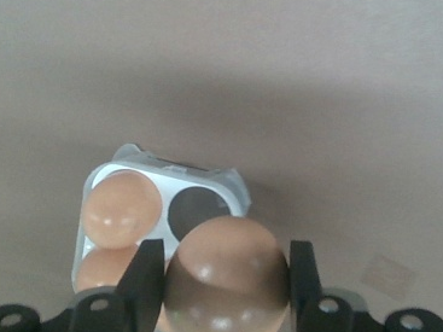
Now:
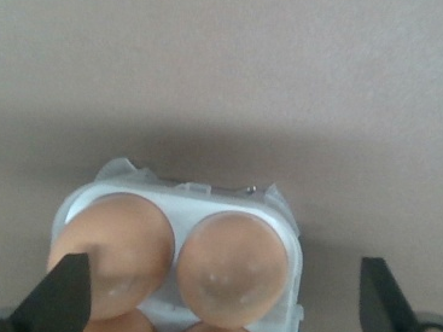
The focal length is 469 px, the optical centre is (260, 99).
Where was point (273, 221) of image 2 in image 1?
[227, 198]
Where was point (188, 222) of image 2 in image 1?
[171, 192]
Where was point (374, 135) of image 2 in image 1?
[308, 139]
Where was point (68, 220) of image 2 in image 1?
[94, 185]
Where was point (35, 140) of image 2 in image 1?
[75, 127]
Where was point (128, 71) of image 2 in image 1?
[138, 83]
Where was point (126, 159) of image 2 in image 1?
[134, 145]
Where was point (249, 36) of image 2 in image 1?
[222, 63]
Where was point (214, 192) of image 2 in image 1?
[188, 172]
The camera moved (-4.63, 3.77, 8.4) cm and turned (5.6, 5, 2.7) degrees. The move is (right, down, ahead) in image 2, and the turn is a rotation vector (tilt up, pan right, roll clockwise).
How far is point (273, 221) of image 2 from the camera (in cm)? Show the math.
Same point in image 1: (227, 198)
Lens distortion: small
Without the rotation = (227, 198) rotated by (-5.6, -5, -2.7) degrees = (190, 251)
Shift in x = 190 - 273 = -83 px
Pixels from centre = 190 - 260 = -70 px
Depth = (focal length × move right - pixels from centre × move ahead) / shift = (469 × (-4.63) - (-70) × 8.4) / (-83) = (-2171.47 - (-588)) / (-83) = -1583.47 / (-83) = 19.1 cm
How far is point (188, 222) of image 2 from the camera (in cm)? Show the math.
Same point in image 1: (171, 192)
Lens distortion: small
Without the rotation = (171, 192) rotated by (-5.6, -5, -2.7) degrees = (131, 249)
Shift in x = 131 - 188 = -57 px
Pixels from centre = 131 - 260 = -129 px
Depth = (focal length × move right - pixels from centre × move ahead) / shift = (469 × (-4.63) - (-129) × 8.4) / (-57) = (-2171.47 - (-1083.6)) / (-57) = -1087.87 / (-57) = 19.1 cm
